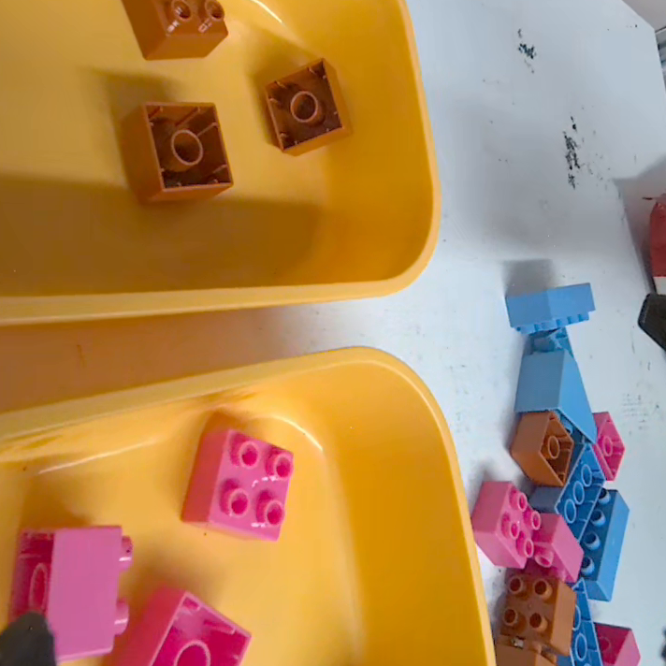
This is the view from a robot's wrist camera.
1. Compare the small brown lego located at (171, 6) with the pink lego located at (178, 657): which one is closer to the camera?
The pink lego
2. Before the grasp: does the studded pink cube located at (240, 466) fit within a 1 inch grip aperture?
No
3. Straight-line distance, the studded pink cube located at (240, 466) to the pink lego located at (178, 657)? Round it. Write numbers in words.
Two inches
